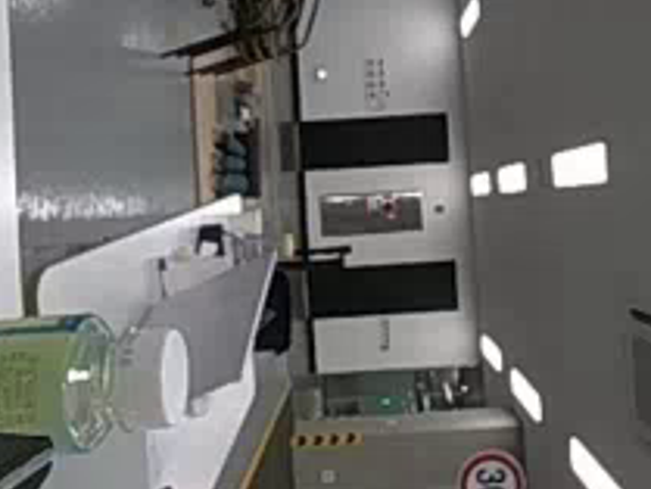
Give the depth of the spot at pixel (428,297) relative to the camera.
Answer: ~8.16 m
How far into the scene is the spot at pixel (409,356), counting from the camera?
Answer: ~8.11 m
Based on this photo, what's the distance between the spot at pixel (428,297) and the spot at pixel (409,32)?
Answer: ~3.22 m
